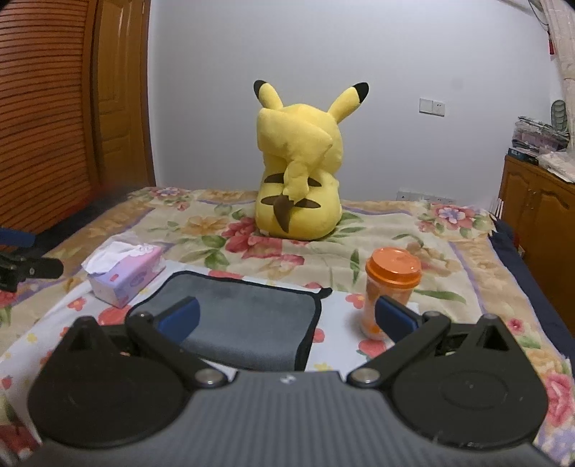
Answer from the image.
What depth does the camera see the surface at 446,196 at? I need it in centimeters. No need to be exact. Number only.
152
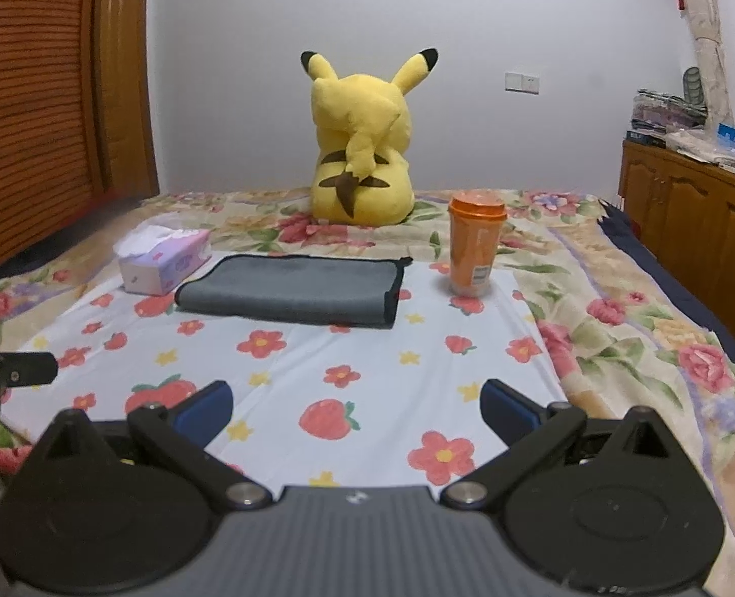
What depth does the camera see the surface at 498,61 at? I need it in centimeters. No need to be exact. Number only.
143
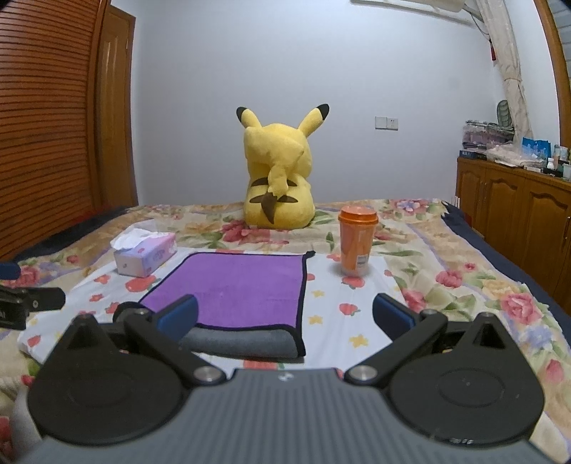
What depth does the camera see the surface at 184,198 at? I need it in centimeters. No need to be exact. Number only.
195
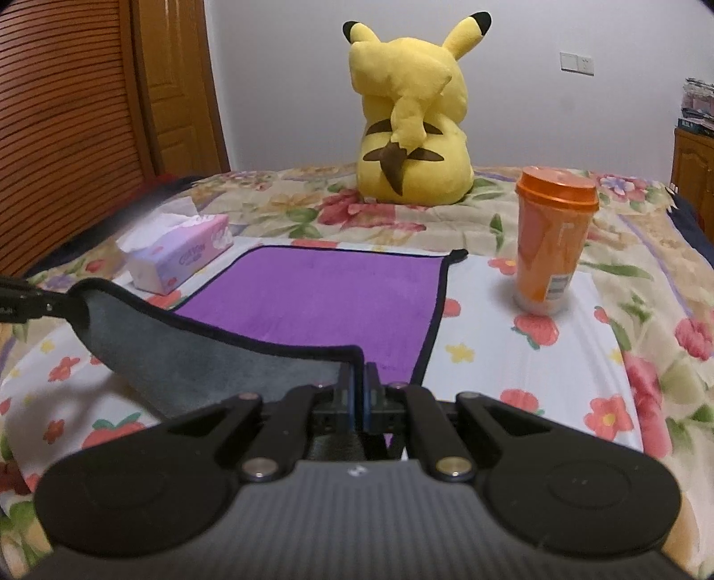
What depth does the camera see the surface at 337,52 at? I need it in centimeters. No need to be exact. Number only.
133
